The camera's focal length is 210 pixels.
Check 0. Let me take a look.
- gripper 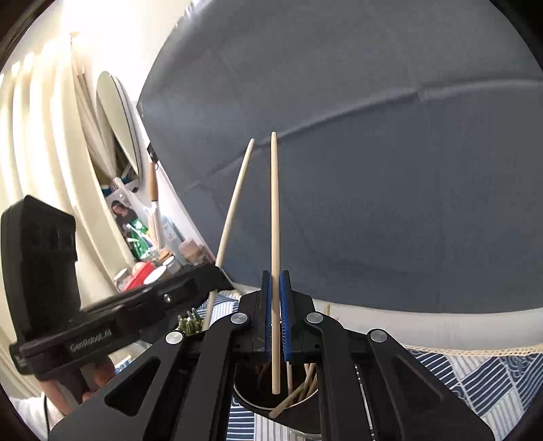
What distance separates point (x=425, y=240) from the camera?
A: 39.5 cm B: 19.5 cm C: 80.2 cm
B

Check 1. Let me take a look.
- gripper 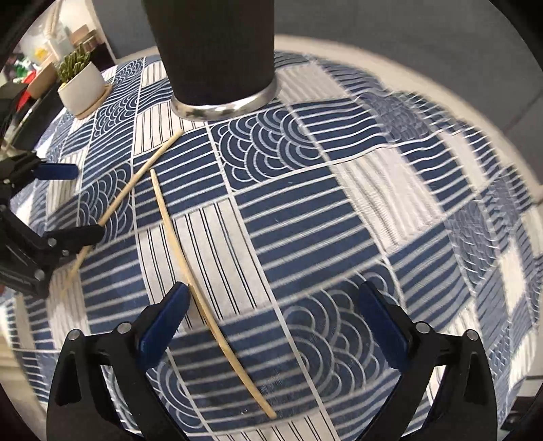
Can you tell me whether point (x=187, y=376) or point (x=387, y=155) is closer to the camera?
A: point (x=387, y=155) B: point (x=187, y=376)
B

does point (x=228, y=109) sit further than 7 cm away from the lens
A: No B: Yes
B

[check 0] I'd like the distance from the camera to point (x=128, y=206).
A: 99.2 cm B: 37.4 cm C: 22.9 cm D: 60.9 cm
A

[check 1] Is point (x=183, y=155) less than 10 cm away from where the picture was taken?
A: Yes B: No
B

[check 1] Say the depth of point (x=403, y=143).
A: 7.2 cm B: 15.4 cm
B

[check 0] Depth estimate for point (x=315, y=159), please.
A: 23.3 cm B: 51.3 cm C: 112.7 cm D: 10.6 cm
A

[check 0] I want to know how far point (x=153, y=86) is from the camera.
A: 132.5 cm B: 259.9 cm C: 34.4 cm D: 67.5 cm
C

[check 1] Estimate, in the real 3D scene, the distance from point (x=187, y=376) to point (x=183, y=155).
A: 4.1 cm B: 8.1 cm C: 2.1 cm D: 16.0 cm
D

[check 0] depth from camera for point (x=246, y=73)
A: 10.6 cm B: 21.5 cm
B

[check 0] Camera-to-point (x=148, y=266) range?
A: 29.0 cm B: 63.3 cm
B

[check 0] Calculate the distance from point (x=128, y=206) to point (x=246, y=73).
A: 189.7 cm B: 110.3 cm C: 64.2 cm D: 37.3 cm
B

